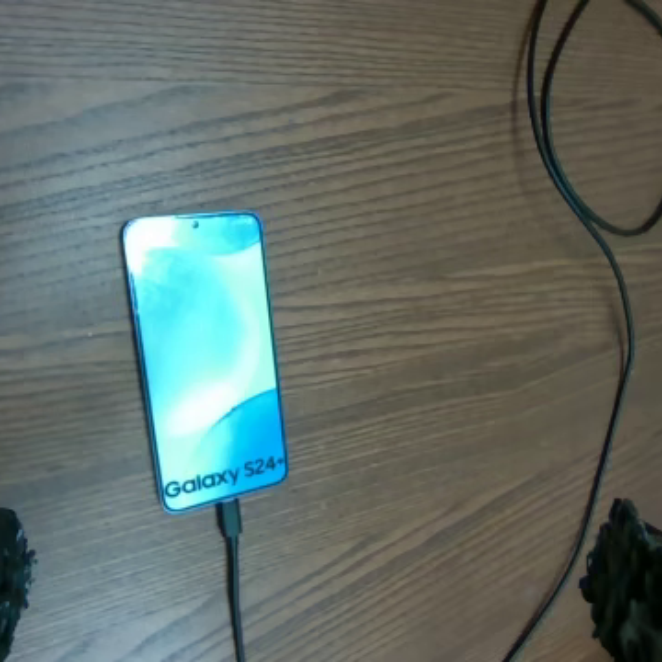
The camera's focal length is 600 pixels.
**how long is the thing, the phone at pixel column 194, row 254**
15.6 cm.

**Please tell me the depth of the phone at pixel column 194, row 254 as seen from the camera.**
31.6 cm.

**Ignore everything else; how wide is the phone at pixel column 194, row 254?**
7.3 cm.

